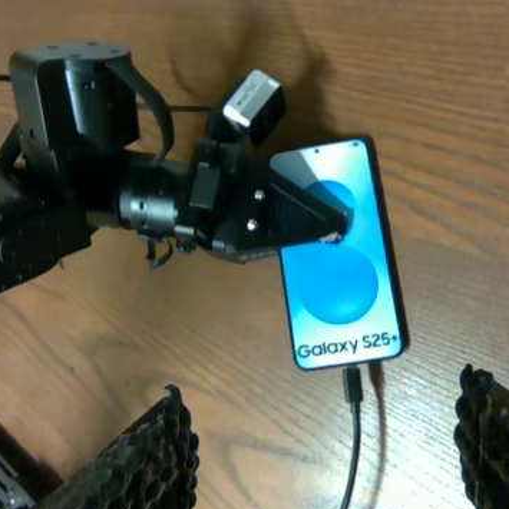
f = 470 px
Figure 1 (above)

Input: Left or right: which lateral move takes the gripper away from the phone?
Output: left
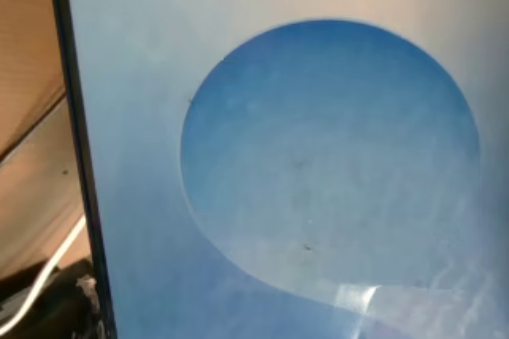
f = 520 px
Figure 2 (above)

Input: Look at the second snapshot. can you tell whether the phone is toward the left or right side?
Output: right
